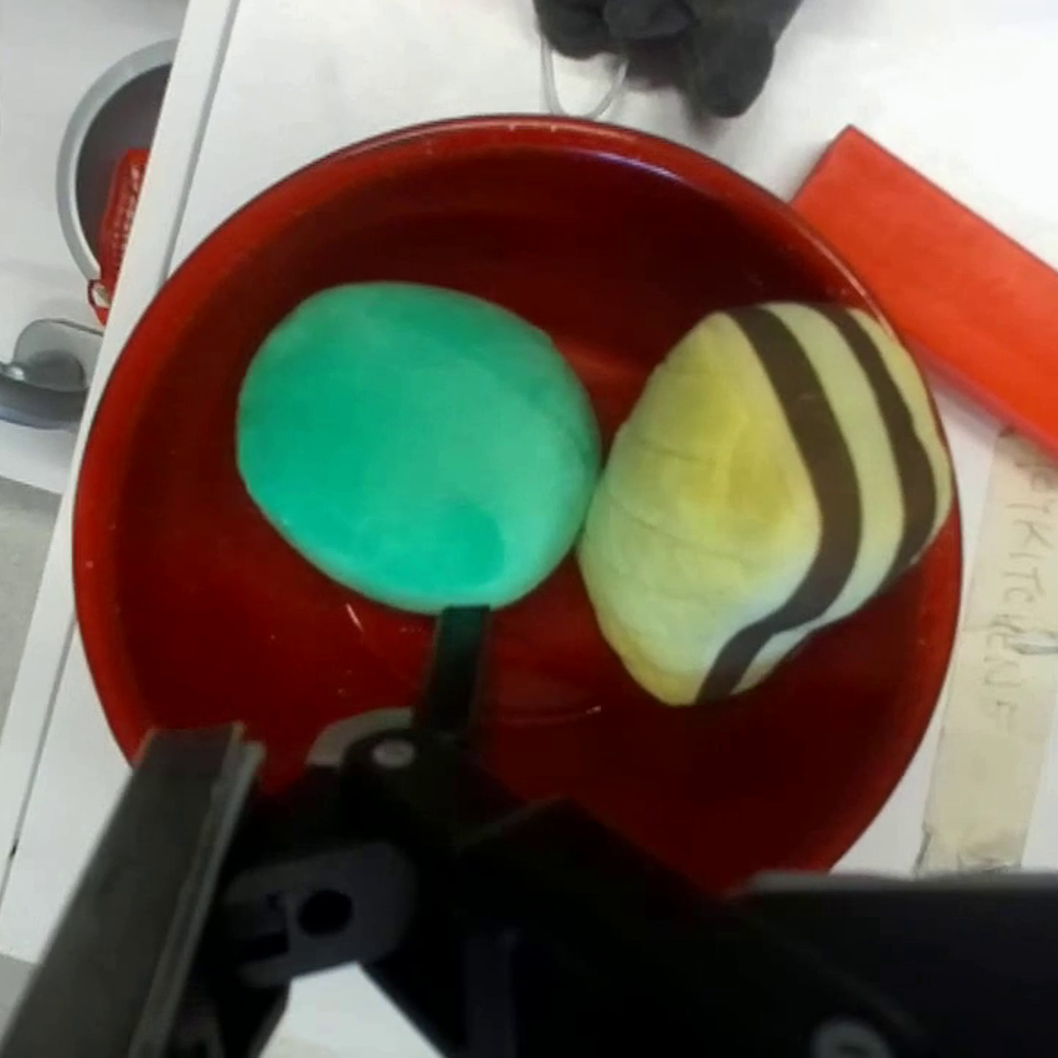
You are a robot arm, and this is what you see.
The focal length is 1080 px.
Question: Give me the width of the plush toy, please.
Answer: 51 millimetres

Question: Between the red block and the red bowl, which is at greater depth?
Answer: the red block

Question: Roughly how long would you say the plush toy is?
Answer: 71 millimetres

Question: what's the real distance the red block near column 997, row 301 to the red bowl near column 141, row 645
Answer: 181 millimetres

